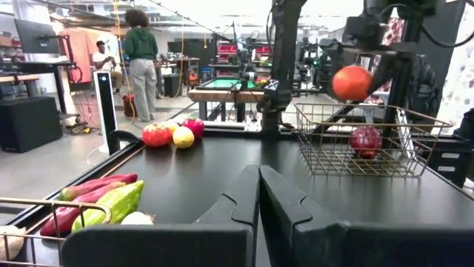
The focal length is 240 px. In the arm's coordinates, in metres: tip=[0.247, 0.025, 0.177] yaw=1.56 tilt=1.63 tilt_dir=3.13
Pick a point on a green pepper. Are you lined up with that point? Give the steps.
Green pepper: at (121, 199)
Where the gripper would land if lowered straight down: below the picture
Error right in the picture ≈ -0.182 m
Error up in the picture ≈ 0.207 m
Picture right, in the arm's axes = (cos(yaw), sin(yaw)) = (cos(1.56), sin(1.56)) = (0.011, 1.000)
Picture up, in the arm's axes = (-sin(yaw), cos(yaw)) = (-1.000, 0.011)
Move = error right × picture right + error up × picture up = -0.182 × (0.011, 1.000) + 0.207 × (-1.000, 0.011) = (-0.209, -0.180) m
Goal = tip + move = (0.247, 0.025) + (-0.209, -0.180) = (0.038, -0.155) m
Distance to move = √((-0.209)² + (-0.180)²) = 0.276 m
Lined up (within 0.02 m)? 0.276 ≥ 0.02, so no
